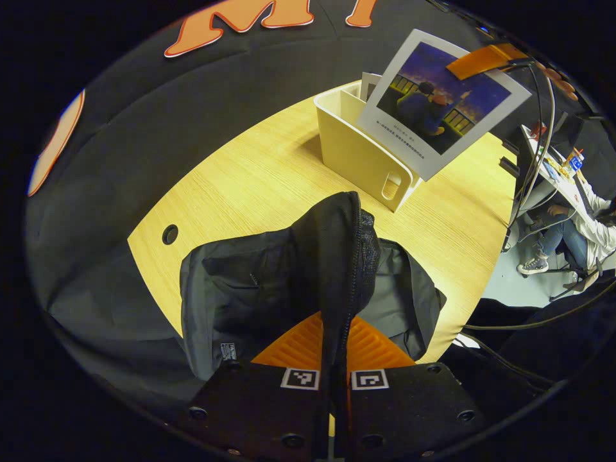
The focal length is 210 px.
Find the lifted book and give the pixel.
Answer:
(444, 99)

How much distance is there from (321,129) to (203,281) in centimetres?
38.9

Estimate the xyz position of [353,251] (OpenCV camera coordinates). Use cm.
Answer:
(2.7, 1.4, 11.9)

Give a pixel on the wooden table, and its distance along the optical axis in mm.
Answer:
[255, 173], 488 mm

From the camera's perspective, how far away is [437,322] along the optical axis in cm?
30.2

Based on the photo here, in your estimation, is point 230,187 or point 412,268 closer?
point 412,268

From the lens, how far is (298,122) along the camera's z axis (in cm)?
55.0

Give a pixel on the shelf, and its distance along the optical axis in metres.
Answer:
(357, 151), 0.336 metres

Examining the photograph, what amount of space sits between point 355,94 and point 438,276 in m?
0.47

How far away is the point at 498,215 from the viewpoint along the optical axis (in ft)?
1.21

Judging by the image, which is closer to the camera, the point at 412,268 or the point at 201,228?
the point at 412,268

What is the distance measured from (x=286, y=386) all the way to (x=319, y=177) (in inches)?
17.88

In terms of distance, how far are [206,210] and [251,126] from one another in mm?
339

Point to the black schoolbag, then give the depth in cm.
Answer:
(280,283), 33.3 cm

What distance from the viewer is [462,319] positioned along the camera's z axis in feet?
0.97

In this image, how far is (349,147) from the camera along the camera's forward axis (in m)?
0.35

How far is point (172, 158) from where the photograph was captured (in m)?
0.44

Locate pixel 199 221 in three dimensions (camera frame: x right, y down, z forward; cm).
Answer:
(-26.8, -2.9, 45.5)

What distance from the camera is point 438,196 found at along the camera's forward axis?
0.41 metres

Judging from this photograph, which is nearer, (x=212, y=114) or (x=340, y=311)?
(x=340, y=311)

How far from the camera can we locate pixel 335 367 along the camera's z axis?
0.07 meters
